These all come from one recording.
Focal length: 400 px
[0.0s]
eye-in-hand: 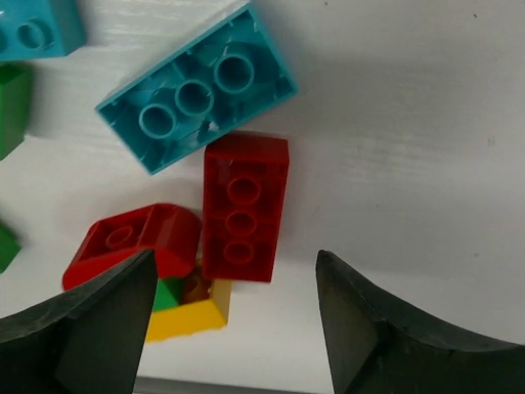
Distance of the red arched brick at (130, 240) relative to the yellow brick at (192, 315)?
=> 45 mm
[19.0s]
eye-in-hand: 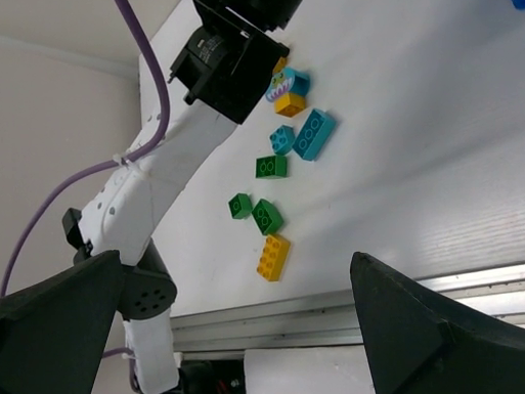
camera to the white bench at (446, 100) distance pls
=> 426 mm
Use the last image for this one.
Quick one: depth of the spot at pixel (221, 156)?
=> 738 mm
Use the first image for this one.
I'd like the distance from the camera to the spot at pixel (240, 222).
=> 167 mm
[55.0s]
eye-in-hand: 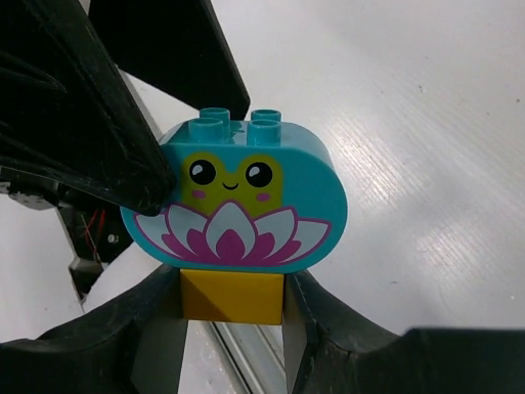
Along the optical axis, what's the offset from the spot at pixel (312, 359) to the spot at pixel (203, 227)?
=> 45 mm
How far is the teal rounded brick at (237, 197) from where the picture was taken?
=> 106 mm
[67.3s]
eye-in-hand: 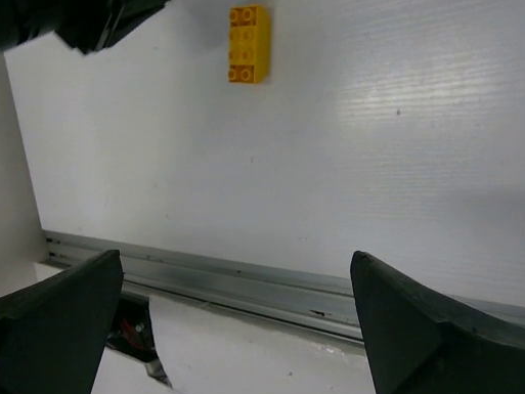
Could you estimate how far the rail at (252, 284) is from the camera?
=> 433 mm
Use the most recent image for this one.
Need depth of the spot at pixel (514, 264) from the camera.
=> 268 mm
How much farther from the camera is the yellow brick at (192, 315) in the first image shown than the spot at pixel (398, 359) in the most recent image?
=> 82 mm
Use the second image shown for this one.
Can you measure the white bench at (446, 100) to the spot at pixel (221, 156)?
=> 412 mm
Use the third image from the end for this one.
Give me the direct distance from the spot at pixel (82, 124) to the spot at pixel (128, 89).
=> 183 mm
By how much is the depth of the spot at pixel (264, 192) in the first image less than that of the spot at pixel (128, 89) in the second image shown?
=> 954 mm
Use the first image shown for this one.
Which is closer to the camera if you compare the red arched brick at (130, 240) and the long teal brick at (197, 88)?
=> the long teal brick
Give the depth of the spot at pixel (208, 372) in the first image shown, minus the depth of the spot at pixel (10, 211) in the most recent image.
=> -502 mm
